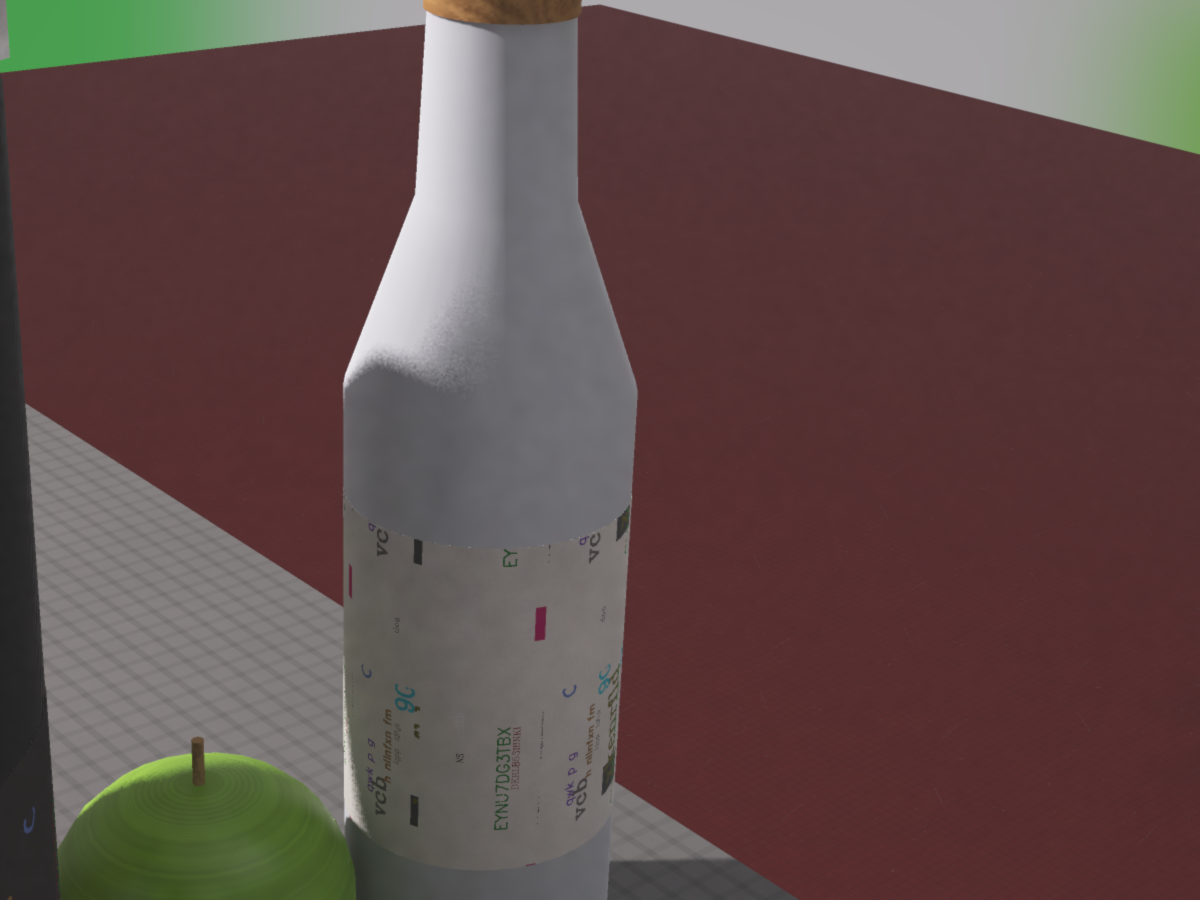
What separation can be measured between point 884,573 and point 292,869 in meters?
2.303

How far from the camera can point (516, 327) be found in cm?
37.5

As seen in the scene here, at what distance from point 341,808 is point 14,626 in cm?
28.4

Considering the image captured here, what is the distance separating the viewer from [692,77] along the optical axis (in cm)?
548.7

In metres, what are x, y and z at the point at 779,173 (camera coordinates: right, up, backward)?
(0.416, 0.641, -4.569)

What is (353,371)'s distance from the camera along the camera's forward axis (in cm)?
39.3

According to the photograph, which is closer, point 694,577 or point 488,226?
point 488,226

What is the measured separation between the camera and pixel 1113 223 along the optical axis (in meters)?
4.314

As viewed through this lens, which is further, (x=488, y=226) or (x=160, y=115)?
(x=160, y=115)

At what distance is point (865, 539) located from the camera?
2750mm

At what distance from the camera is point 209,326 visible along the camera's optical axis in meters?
3.422

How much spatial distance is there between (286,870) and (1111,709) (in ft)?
6.806

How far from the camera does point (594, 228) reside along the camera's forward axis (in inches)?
160.80

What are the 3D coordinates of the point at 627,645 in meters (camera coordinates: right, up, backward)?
(0.034, -0.241, -2.432)

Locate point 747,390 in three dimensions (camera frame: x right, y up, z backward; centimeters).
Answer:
(24.4, 9.9, -326.3)

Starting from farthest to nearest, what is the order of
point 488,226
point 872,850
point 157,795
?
point 872,850
point 157,795
point 488,226

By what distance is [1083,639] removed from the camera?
2.506 meters

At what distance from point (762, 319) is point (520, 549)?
3.241 meters

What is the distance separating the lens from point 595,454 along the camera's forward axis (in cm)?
38.7

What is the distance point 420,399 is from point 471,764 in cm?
7.9

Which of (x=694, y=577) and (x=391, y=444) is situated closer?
(x=391, y=444)

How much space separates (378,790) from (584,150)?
170.62 inches

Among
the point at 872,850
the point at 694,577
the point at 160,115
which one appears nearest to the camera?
the point at 872,850
